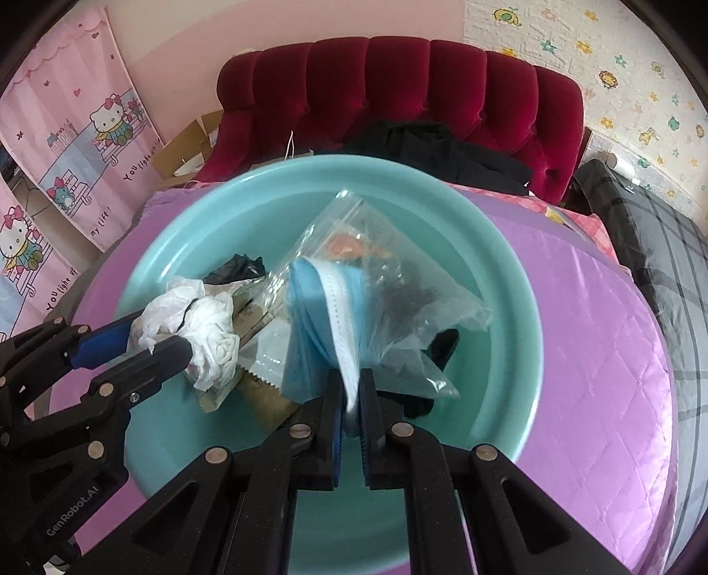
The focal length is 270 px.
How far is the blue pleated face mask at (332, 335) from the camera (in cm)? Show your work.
True span ≈ 3.3 cm
Endpoints: (290, 333), (361, 338)
Span in the image = √((361 − 290)² + (338 − 333)²) = 71 px
Distance from the camera = focal length × true span / span in the image = 270 × 3.3 / 71 = 12.5 cm
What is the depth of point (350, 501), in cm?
12.2
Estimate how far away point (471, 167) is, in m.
0.58
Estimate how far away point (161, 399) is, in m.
0.15
